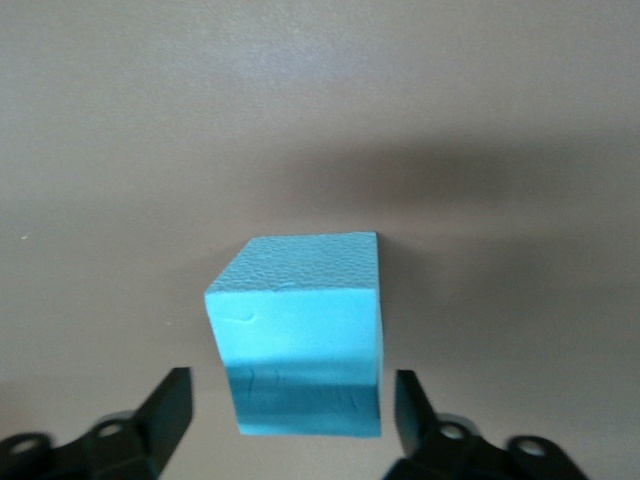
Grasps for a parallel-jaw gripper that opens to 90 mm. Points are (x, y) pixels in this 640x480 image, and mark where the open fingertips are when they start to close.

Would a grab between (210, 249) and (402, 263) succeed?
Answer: Yes

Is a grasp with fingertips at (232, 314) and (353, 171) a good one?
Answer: No

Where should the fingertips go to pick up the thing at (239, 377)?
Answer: [[207, 284], [406, 301]]

